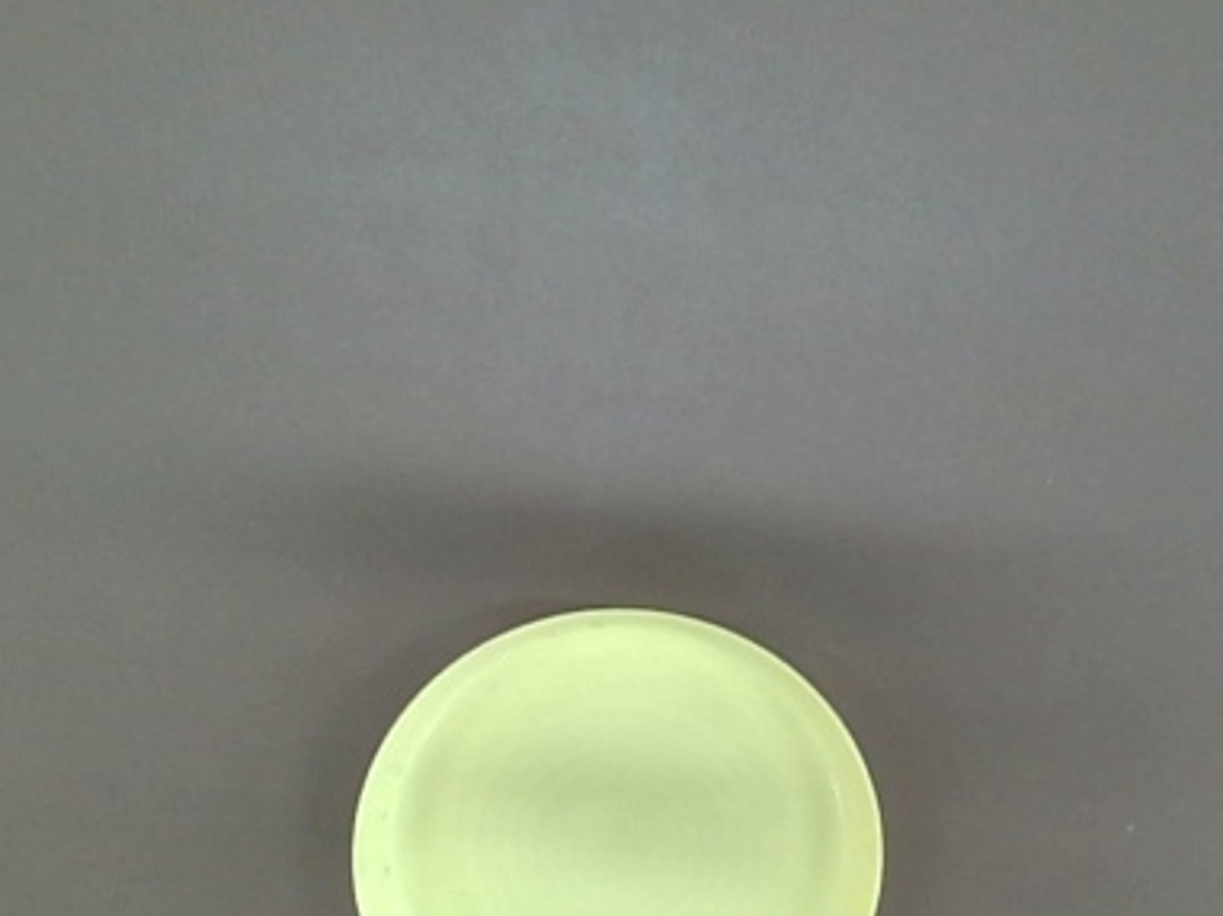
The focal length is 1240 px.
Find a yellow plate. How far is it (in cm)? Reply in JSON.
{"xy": [616, 853], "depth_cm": 45.1}
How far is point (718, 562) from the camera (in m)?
0.43
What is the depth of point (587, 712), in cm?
43.8
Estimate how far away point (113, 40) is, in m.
0.39
